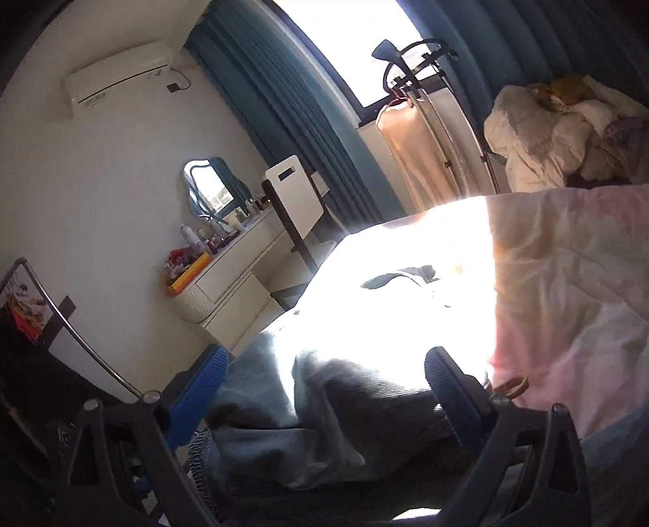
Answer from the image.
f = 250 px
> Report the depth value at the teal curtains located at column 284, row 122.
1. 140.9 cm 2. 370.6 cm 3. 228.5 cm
1
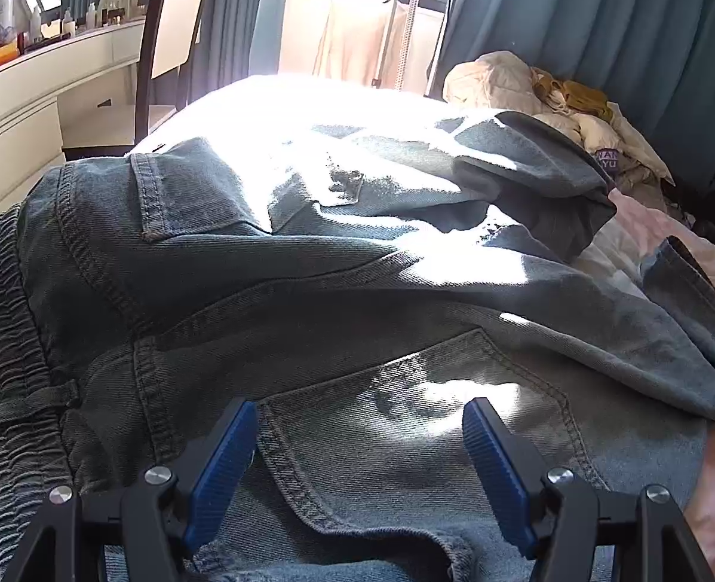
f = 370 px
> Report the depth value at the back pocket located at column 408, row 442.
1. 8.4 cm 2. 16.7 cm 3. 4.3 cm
2
